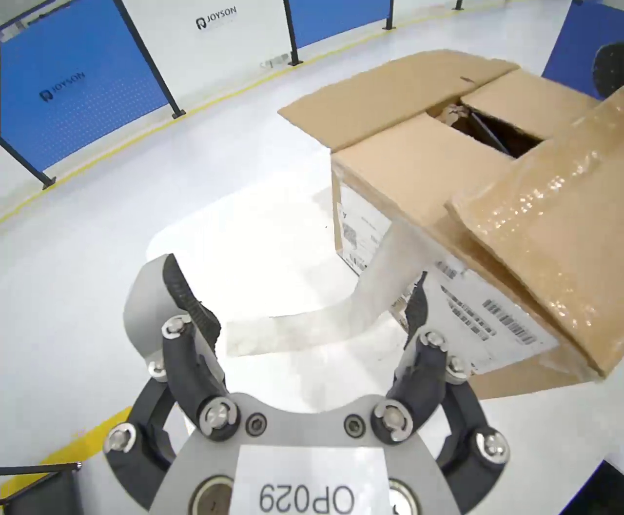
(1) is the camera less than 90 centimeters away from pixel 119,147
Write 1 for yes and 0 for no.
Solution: 0
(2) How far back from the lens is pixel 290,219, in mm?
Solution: 407 millimeters
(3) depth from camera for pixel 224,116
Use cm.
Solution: 216.3 centimeters
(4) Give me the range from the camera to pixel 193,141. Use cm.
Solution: 200.8 centimeters
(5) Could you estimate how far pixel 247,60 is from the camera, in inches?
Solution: 91.4 inches
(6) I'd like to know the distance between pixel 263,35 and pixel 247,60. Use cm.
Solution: 28.2 centimeters
